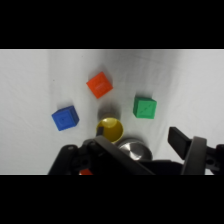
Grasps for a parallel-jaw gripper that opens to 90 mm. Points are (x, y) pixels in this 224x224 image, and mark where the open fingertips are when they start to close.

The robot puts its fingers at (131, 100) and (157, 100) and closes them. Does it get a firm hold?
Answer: Yes

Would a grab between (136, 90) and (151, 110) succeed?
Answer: No

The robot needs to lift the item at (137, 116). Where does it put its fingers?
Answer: [[142, 119], [144, 94]]

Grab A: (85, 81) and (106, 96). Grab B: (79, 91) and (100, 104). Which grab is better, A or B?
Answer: A

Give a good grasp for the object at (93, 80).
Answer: [[89, 92], [110, 77]]

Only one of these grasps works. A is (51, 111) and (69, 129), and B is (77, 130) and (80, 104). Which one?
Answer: A

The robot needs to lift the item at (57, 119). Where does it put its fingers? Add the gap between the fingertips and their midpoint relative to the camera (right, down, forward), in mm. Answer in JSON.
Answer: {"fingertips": [[60, 105], [73, 128]], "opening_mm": 86, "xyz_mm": [-147, 12, 392]}

